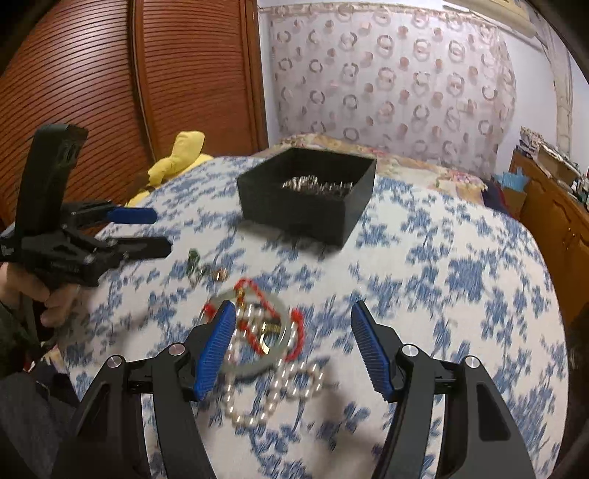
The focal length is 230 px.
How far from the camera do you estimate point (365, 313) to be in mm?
102

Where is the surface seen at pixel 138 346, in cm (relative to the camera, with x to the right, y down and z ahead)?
(-13.4, 8.5, 15.0)

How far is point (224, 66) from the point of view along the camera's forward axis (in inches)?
34.57

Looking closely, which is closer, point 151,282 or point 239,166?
point 151,282

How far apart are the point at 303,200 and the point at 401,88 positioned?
2006mm

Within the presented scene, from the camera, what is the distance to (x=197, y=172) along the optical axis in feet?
1.41

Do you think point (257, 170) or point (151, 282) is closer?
point (151, 282)

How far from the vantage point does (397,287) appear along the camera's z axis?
0.605 feet

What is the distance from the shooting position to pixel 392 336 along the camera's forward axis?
84 mm

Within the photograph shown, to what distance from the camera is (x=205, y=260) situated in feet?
0.75

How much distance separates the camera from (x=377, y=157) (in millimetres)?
1205

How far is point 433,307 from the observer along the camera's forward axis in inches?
6.43

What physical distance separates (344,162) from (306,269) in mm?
168

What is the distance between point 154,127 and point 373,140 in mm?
1813

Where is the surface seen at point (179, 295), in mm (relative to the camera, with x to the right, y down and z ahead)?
(-107, 44, 193)

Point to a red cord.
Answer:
(300,334)

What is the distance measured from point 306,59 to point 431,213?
216.1cm

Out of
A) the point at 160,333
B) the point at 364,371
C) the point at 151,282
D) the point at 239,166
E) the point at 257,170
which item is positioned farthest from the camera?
the point at 239,166

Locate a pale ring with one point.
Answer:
(254,365)
